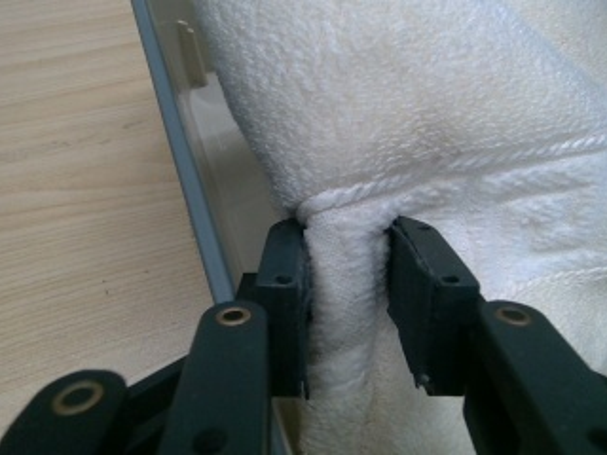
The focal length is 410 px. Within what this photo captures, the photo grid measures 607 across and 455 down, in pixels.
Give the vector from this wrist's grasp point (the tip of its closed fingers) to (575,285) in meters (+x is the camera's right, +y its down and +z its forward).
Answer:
(0.072, 0.011, 0.012)

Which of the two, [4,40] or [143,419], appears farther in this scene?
[4,40]

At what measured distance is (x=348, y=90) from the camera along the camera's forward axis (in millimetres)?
96

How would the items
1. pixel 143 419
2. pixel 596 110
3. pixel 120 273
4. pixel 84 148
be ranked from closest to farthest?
pixel 143 419 → pixel 596 110 → pixel 120 273 → pixel 84 148

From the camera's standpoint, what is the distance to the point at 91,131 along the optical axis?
0.227m

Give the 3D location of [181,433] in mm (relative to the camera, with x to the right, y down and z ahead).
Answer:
(-14, 24, 47)

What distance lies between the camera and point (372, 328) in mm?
95

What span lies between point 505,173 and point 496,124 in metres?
0.015

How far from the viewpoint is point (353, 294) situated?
0.302 ft

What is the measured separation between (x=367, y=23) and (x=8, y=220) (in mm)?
193

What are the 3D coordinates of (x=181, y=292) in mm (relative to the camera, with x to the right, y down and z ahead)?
(-54, 29, 183)

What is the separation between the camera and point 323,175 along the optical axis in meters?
0.094

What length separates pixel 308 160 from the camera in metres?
0.093

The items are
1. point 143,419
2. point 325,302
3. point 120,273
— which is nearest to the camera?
point 143,419

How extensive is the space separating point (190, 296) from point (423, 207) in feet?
0.379

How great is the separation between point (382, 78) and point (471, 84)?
2.6 cm

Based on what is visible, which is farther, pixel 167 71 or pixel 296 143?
pixel 167 71

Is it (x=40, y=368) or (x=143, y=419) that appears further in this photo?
(x=40, y=368)

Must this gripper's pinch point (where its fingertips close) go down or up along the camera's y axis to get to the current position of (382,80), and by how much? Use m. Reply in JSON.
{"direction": "up", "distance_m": 0.042}

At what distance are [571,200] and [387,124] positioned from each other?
6.5 centimetres

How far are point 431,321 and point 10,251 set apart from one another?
19.6 cm

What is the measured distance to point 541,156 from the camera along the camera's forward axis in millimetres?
113

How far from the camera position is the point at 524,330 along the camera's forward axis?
0.066 m

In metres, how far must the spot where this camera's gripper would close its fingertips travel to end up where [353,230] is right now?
0.019

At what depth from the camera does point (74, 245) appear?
0.192m

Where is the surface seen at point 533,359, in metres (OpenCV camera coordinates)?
(0.033, 0.019, 0.059)

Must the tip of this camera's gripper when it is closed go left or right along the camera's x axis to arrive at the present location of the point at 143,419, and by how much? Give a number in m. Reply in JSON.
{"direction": "left", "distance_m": 0.036}
